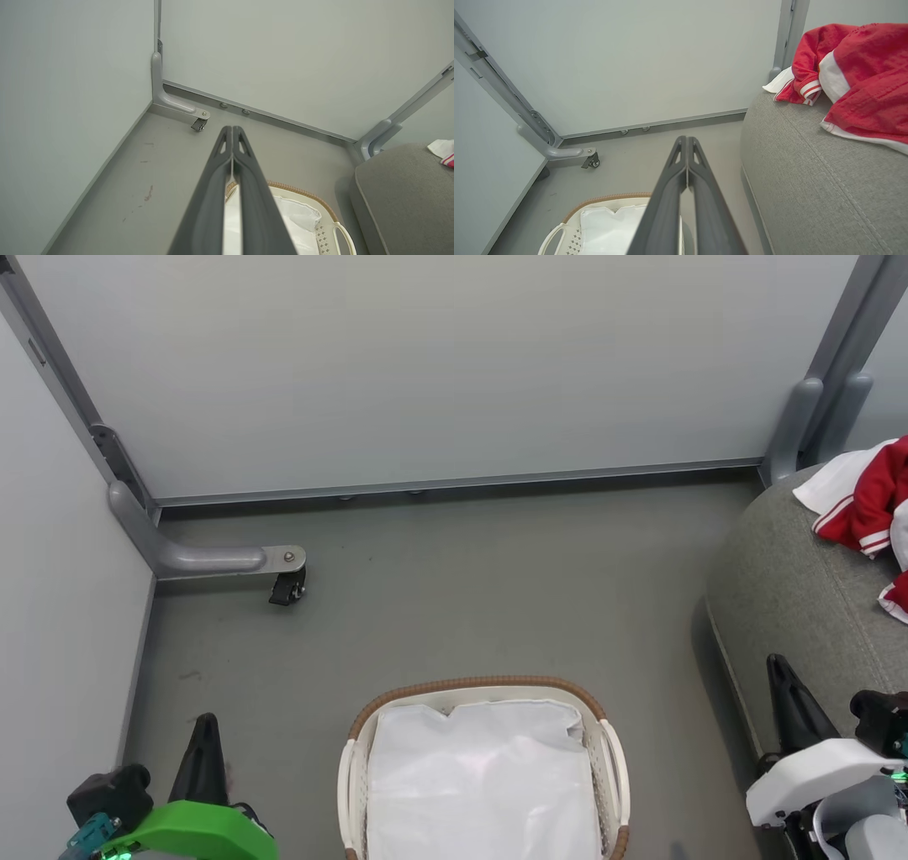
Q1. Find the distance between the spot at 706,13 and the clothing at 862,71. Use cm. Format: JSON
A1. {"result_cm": 43.3}

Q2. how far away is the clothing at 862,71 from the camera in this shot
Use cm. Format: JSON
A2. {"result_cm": 19.3}

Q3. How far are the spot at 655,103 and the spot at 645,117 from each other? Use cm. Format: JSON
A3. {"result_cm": 9.1}

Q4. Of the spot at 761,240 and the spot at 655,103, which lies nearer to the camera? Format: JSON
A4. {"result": "spot at 761,240"}

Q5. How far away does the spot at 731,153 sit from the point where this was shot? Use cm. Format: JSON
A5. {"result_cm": 65.4}

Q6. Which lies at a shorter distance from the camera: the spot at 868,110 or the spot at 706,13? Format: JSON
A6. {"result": "spot at 868,110"}

